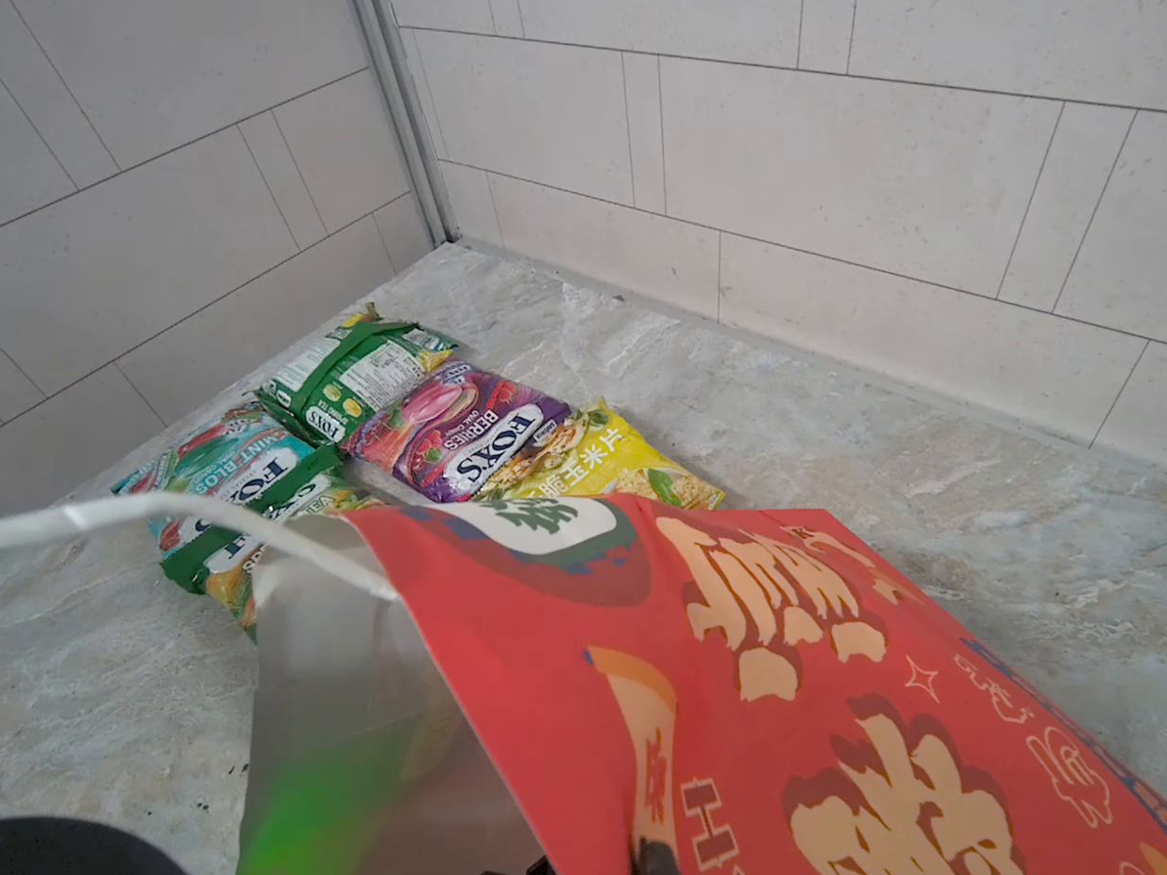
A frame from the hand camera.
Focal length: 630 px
Input: The green packet at x=366, y=364 stays where it is. Does the yellow snack packet at x=598, y=458 need to be moved left or right to reach it?
Output: left
Input: For the green packet at x=366, y=364 to end up at the red paper bag at x=735, y=650, does it shift right or left?
Output: right
Input: Along the camera's depth axis, is the red paper bag at x=735, y=650 closer or farther than the yellow snack packet at x=598, y=458?
Output: closer
Input: To get to the green packet at x=366, y=364, does the red paper bag at x=735, y=650 need to travel up or down in the frame?
Output: up
Input: In this photo, which way must the yellow snack packet at x=598, y=458 travel vertically to reach the red paper bag at x=735, y=650: up or down?
Output: down
